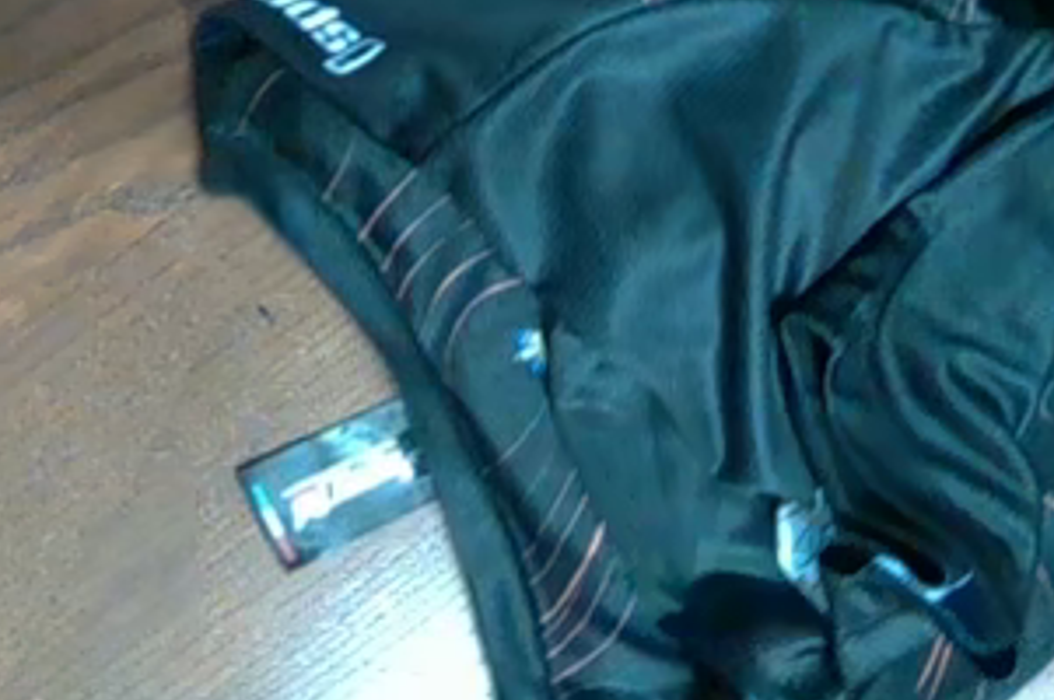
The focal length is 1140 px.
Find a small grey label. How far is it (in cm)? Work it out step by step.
Position in the image: (330, 491)
Edges: (258, 519), (411, 450)
Size in pixels = √((411 − 258)² + (519 − 450)²) = 168 px
Actual size ≈ 4.5 cm
Depth = focal length × actual size / size in pixels = 1140 × 4.5 / 168 = 30.5 cm
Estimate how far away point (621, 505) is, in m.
0.317
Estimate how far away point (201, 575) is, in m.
0.300
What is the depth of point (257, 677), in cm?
30.2
